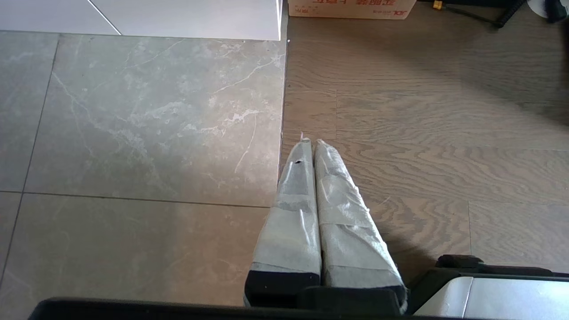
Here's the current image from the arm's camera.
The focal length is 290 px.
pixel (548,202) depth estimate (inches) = 26
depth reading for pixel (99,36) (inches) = 30
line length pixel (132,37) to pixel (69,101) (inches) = 9
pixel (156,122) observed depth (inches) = 28
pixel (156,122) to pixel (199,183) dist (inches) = 8
